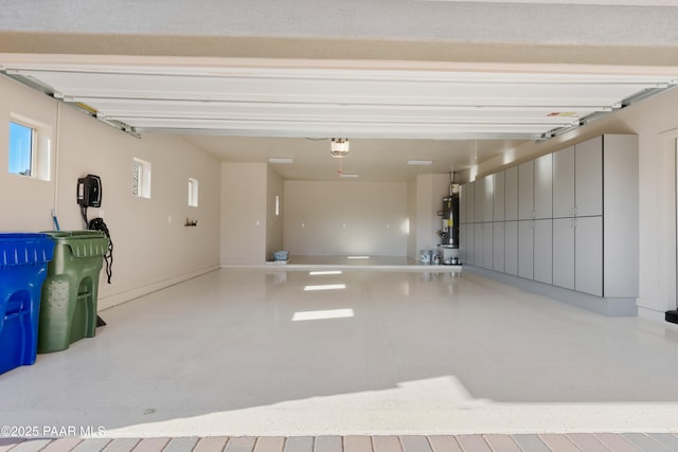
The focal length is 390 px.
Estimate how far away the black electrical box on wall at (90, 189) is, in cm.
438.3
